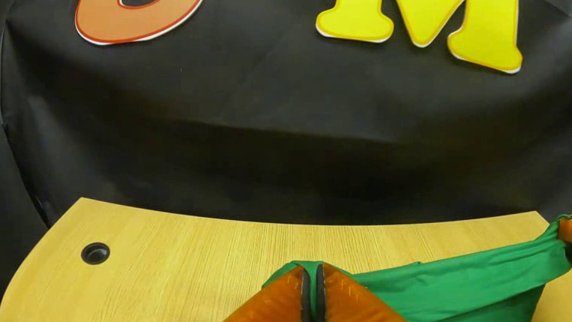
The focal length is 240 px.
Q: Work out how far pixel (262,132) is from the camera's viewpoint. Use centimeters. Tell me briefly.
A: 31.6 centimeters from the camera.
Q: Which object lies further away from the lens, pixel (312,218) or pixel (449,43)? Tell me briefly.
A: Pixel (312,218), I'd say.
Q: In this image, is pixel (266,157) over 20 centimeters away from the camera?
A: Yes.
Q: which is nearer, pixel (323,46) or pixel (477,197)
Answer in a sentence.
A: Pixel (323,46) is closer to the camera.
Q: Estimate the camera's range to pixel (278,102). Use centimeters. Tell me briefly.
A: Maybe 29.3 centimeters.
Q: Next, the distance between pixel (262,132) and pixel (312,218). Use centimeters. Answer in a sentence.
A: It's about 18.7 centimeters.
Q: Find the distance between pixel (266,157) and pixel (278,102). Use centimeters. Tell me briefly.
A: 9.1 centimeters
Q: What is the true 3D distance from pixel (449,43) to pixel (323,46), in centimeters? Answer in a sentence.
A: It's about 17.1 centimeters.
